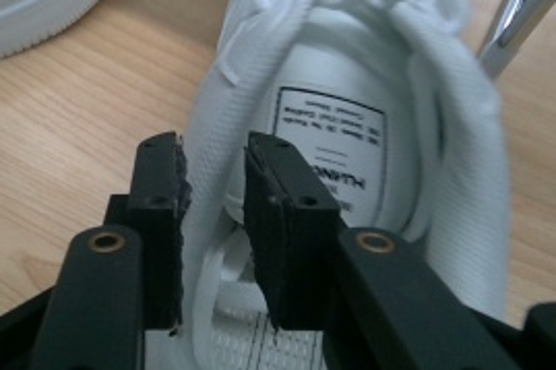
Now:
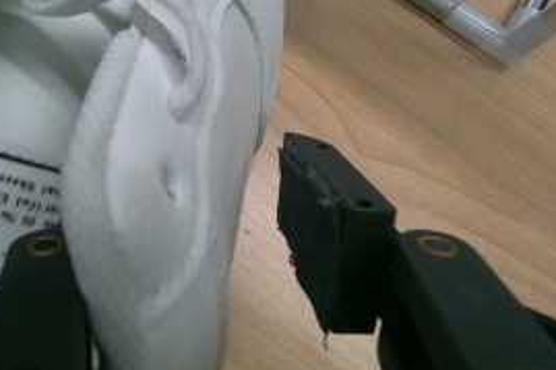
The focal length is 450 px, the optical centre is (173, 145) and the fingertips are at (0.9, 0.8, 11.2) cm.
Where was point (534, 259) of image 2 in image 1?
[544, 245]
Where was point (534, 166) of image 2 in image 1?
[527, 166]
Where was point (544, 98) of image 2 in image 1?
[526, 111]
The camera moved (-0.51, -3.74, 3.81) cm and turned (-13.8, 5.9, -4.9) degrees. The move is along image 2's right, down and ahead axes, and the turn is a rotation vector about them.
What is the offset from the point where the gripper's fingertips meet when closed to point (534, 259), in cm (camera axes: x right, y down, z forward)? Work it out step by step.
Same point in image 1: (544, 245)
Lens distortion: small
With the camera's turn undone = (544, 245) rotated by (13.8, -5.9, 4.9) degrees = (458, 158)
Parallax in y = 158 - 259 = -101 px
Pixels from centre = 158 - 145 = 13 px
Depth = (focal length * move down - pixels from centre * move ahead) / parallax = (450 * (-3.74) - 13 * 3.81) / (-101) = (-1683 - 49.53) / (-101) = -1732.53 / (-101) = 17.2 cm
Right of the camera ≈ 14.0 cm
Down from the camera ≈ 4.4 cm
Offset = (right, down, depth) - fingertips = (14.0, 4.4, 17.2) - (0.9, 0.8, 11.2) = (13.1, 3.6, 6.0) cm
Between the fingers? no
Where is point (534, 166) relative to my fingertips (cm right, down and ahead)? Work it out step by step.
Same point in image 1: (527, 166)
Lens distortion: small
With the camera's turn undone = (527, 166) rotated by (13.8, -5.9, 4.9) degrees = (462, 86)
Parallax in y = 86 - 166 = -80 px
Pixels from centre = 86 - 145 = -59 px
Depth = (focal length * move down - pixels from centre * move ahead) / parallax = (450 * (-3.74) - (-59) * 3.81) / (-80) = (-1683 - (-224.79)) / (-80) = -1458.21 / (-80) = 18.2 cm
Right of the camera ≈ 14.8 cm
Down from the camera ≈ 0.8 cm
Offset = (right, down, depth) - fingertips = (14.8, 0.8, 18.2) - (0.9, 0.8, 11.2) = (13.9, 0.0, 7.0) cm
Between the fingers? no
